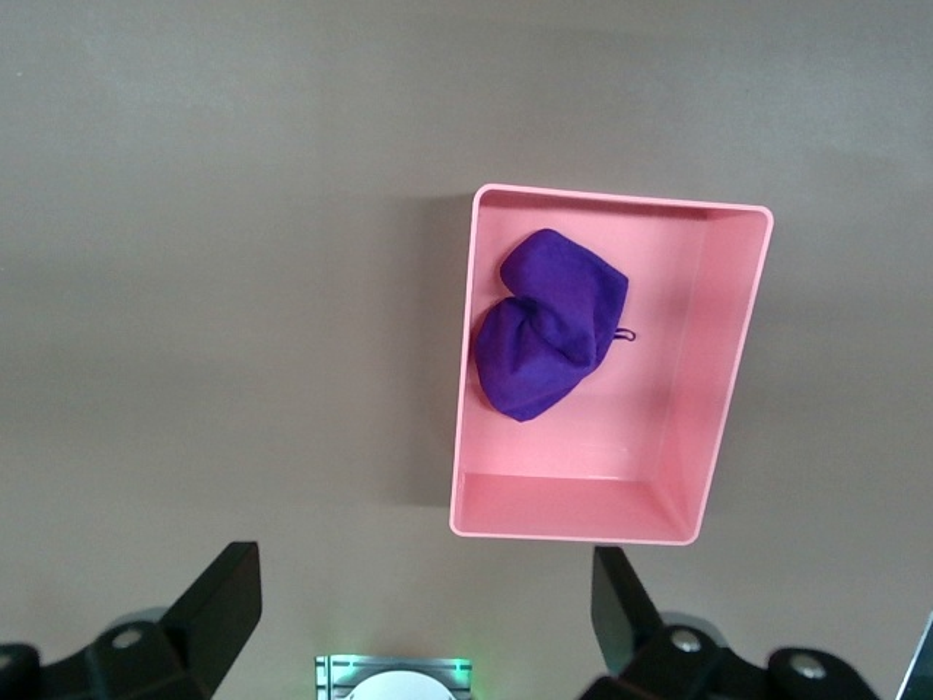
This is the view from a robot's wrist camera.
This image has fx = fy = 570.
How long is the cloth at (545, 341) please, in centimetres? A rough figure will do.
Probably 18 centimetres.
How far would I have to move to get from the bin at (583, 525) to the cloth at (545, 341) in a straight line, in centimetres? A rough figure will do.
My estimate is 19 centimetres.
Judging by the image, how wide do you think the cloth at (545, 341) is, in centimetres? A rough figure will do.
11 centimetres
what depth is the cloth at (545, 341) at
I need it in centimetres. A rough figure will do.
Close to 53 centimetres.
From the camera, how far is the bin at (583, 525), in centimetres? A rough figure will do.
Depth: 55 centimetres.
